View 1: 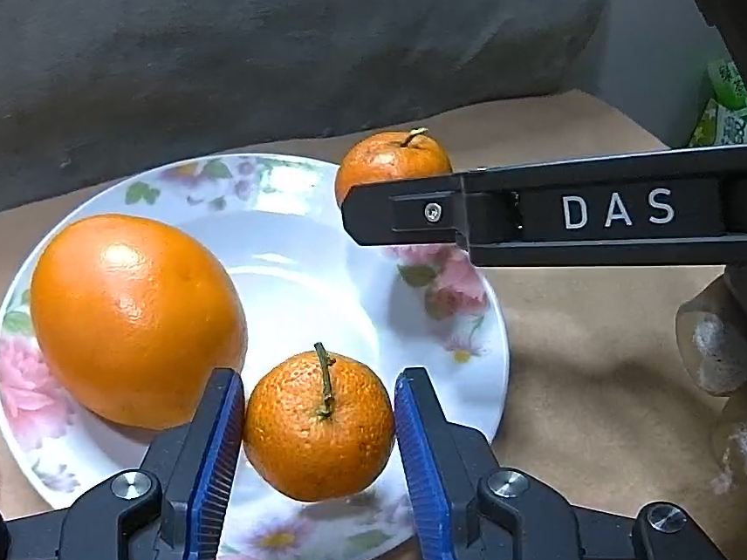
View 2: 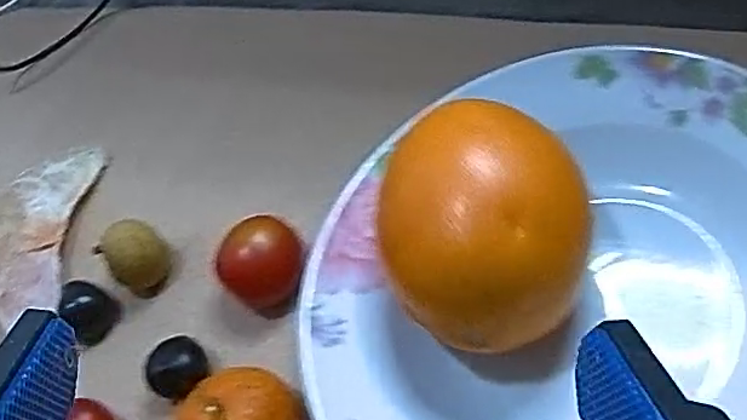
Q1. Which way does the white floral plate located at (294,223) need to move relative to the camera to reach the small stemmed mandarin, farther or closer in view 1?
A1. Closer.

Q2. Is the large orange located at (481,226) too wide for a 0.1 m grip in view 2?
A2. No.

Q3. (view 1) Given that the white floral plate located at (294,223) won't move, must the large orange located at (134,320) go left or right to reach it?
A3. Right.

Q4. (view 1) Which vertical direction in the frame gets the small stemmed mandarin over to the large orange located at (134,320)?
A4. Up.

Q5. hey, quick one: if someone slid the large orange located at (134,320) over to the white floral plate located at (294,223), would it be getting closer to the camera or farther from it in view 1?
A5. Farther.

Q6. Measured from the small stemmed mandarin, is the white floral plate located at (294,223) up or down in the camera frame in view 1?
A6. Up.

